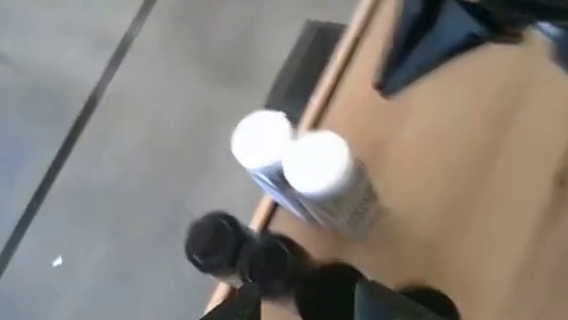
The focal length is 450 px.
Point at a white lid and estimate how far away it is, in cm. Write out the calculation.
Location: (264, 130)
Opposite edges: (244, 167), (276, 111)
Size in the image = √((276 − 244)² + (167 − 111)²) = 64 px
Physical size ≈ 4.5 cm
Distance = focal length × physical size ÷ size in the image = 450 × 4.5 ÷ 64 = 31.6 cm
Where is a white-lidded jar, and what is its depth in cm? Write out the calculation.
Location: (325, 174)
Opposite edges: (306, 205), (359, 164)
Size in the image = √((359 − 306)² + (205 − 164)²) = 67 px
Physical size ≈ 4.4 cm
Distance = focal length × physical size ÷ size in the image = 450 × 4.4 ÷ 67 = 29.6 cm
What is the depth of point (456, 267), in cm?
33.7
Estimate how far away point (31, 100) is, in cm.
206.4
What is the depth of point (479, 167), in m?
0.352
